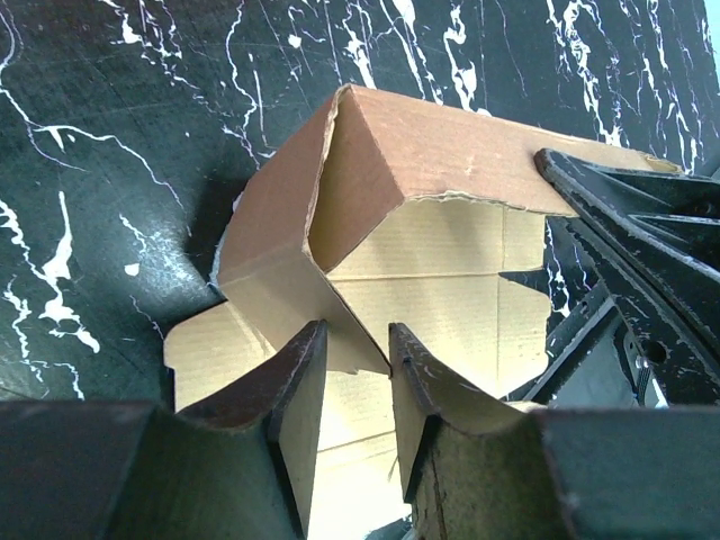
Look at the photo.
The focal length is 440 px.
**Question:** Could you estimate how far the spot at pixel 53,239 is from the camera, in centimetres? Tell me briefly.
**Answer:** Somewhere near 16.9 centimeters.

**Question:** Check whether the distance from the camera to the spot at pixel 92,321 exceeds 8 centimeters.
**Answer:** Yes

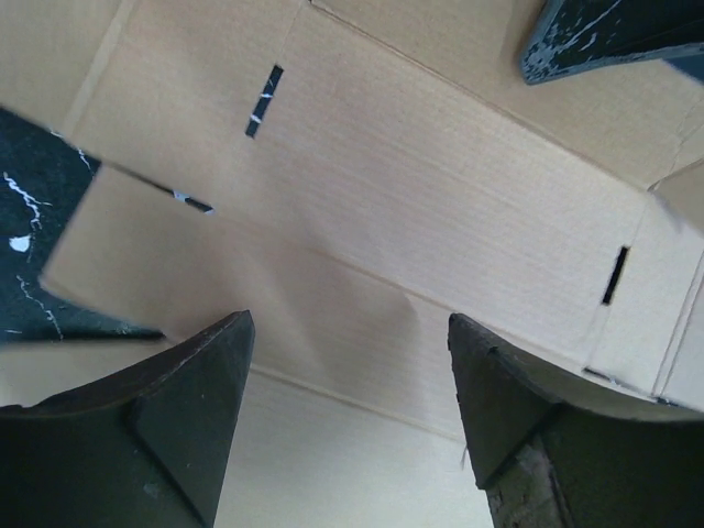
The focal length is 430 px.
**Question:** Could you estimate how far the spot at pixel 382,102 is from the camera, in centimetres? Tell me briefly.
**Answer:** Somewhere near 17.7 centimeters.

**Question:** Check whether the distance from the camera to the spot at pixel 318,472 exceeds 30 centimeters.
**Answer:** No

